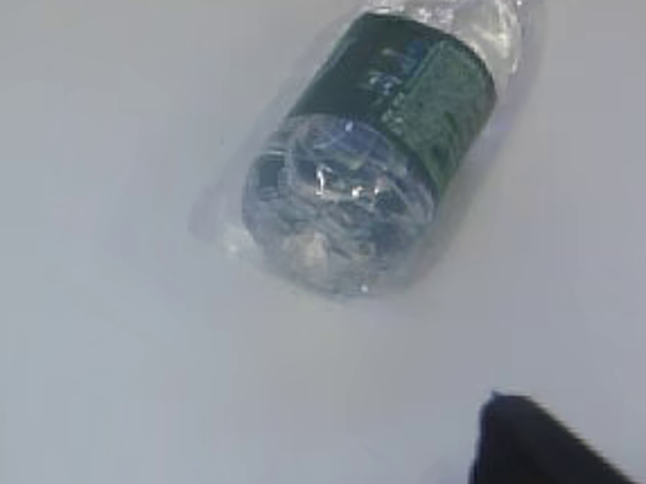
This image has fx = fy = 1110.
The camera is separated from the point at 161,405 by 14 in.
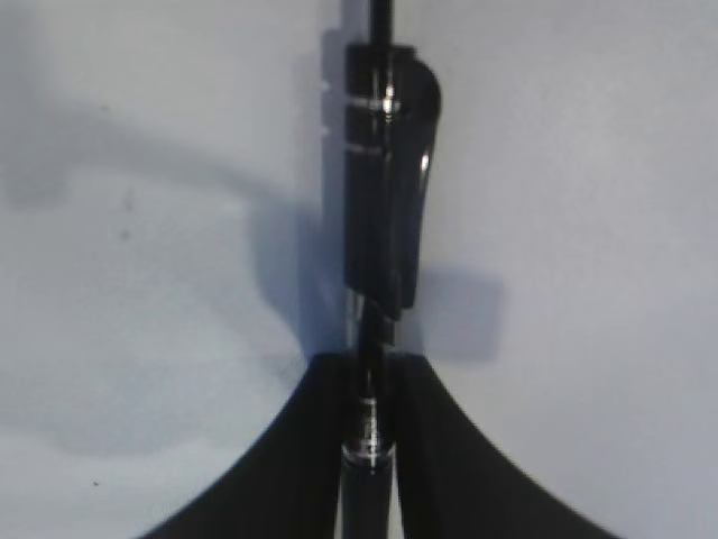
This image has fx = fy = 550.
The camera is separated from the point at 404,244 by 4 in.
